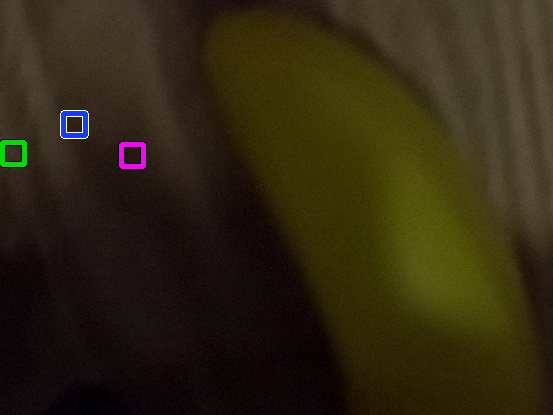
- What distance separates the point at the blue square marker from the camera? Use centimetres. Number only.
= 12.7
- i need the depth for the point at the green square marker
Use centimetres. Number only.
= 12.7
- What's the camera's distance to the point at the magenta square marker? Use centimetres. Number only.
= 12.8
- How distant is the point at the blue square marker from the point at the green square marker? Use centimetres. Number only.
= 1.1
